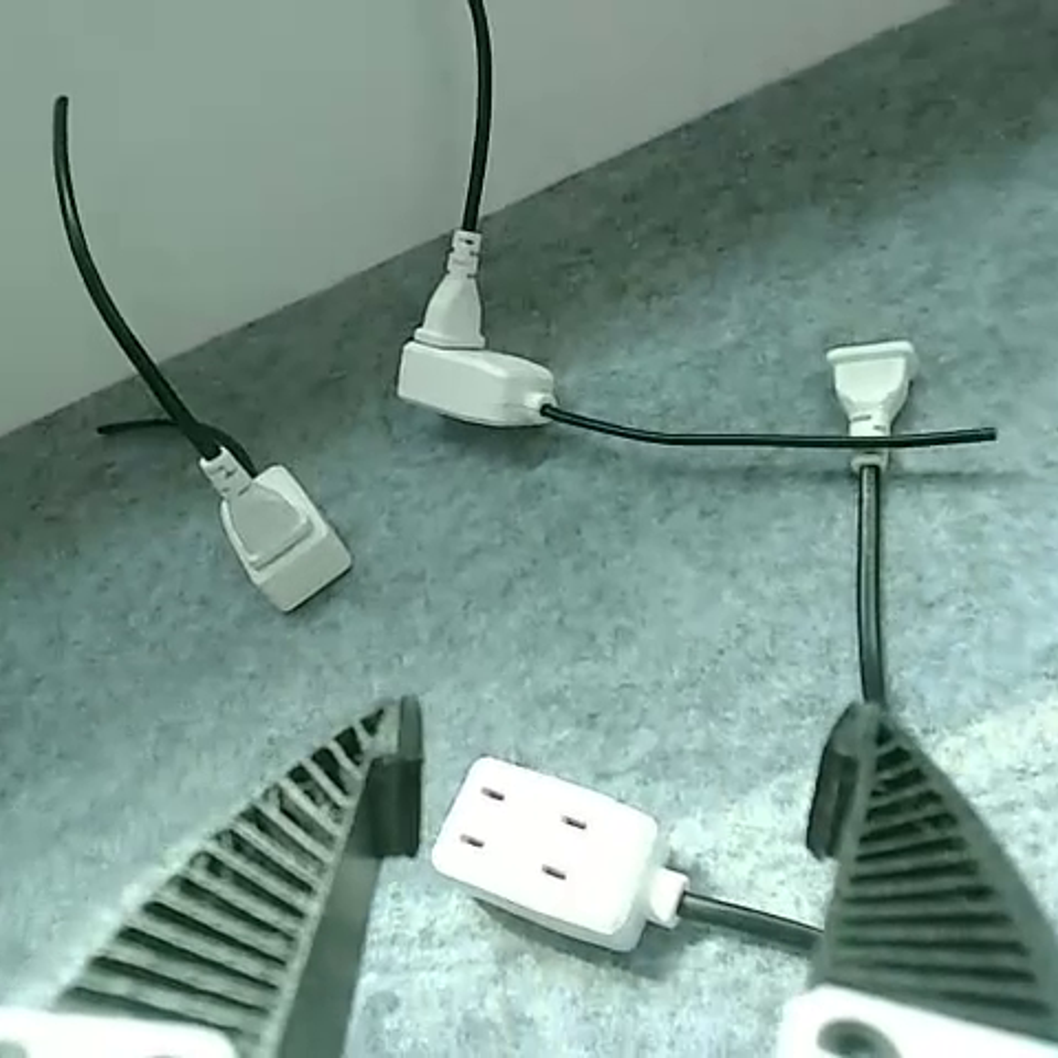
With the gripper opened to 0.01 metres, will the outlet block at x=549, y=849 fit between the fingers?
Nope
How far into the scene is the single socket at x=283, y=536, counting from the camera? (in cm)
About 31.2 centimetres from the camera.
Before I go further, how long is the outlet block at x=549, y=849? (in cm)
Somewhere around 5.0 centimetres.
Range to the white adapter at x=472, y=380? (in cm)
I'd estimate 31.6 centimetres.
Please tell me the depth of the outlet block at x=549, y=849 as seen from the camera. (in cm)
Around 21.9 centimetres.
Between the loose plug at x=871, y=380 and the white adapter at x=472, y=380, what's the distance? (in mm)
119 millimetres
